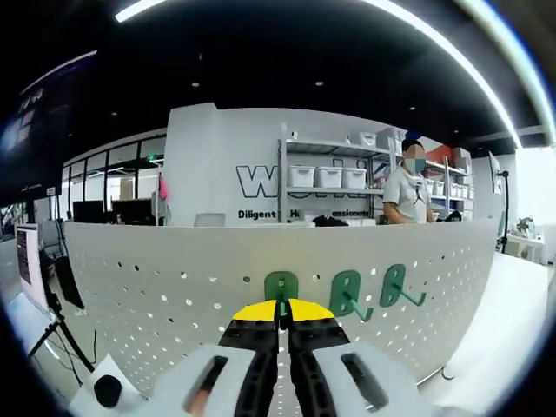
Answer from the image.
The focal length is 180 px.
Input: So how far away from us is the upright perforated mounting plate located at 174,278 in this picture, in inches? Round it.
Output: 5 inches
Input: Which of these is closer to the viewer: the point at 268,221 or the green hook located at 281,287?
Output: The green hook located at 281,287
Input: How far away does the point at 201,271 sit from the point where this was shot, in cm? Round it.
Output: 13 centimetres
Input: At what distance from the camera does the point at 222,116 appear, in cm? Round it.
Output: 242 centimetres
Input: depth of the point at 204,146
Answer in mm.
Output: 2377 millimetres
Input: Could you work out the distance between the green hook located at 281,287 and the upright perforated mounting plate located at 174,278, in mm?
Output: 86 millimetres
